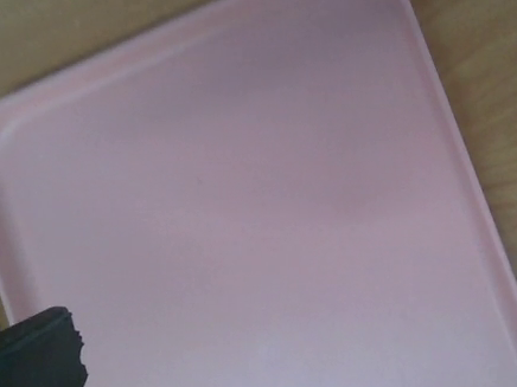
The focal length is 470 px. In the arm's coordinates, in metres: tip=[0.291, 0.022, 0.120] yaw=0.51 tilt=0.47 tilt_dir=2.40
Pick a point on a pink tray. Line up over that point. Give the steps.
Pink tray: pixel (242, 191)
Spot straight below the gripper: (345, 254)
Offset right in the picture: about -0.047 m
Offset up in the picture: about 0.027 m
Picture right, in the arm's axes = (cos(yaw), sin(yaw)) = (cos(0.51), sin(0.51)) = (0.873, 0.488)
Picture up, in the arm's axes = (-sin(yaw), cos(yaw)) = (-0.488, 0.873)
Move = offset right * picture right + offset up * picture up = -0.047 * (0.873, 0.488) + 0.027 * (-0.488, 0.873) = (-0.054, 0.001) m
New position = tip + move = (0.291, 0.022) + (-0.054, 0.001) = (0.237, 0.023) m
Length of the move = sqrt((-0.054)^2 + 0.001^2) = 0.054 m
Lined up before the move (within 0.02 m)? 0.054 >= 0.02, so no
